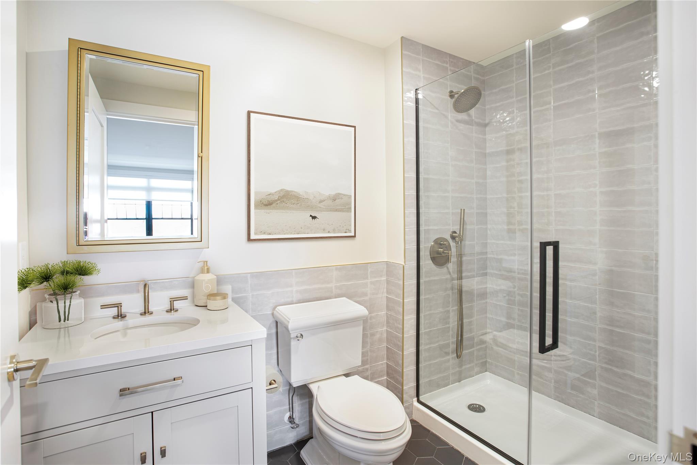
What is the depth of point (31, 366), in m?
0.760
